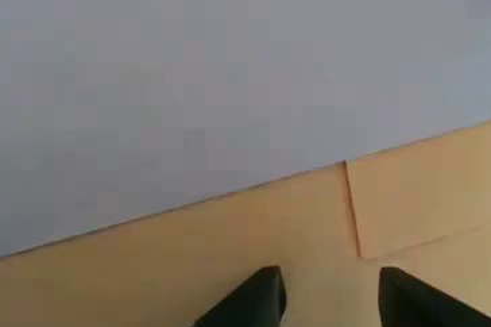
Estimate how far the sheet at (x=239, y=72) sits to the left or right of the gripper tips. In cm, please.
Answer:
Left by 2.3 centimetres
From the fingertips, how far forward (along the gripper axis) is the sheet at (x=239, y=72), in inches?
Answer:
0.5 inches
